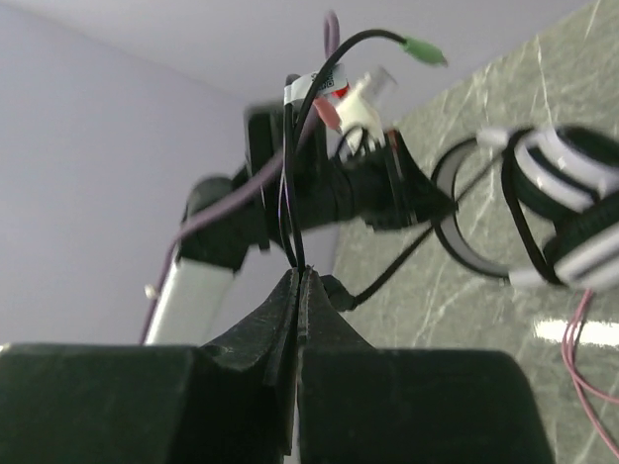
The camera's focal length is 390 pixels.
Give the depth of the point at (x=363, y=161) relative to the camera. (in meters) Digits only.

0.377

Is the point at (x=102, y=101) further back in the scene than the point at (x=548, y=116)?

yep

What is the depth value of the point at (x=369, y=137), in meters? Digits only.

0.371

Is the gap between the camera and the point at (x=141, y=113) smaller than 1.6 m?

yep

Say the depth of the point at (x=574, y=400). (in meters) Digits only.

0.413

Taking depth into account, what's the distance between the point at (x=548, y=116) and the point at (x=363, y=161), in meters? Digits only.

0.344

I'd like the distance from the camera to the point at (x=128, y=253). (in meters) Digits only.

0.813

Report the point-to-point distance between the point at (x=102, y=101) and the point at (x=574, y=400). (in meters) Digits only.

0.965

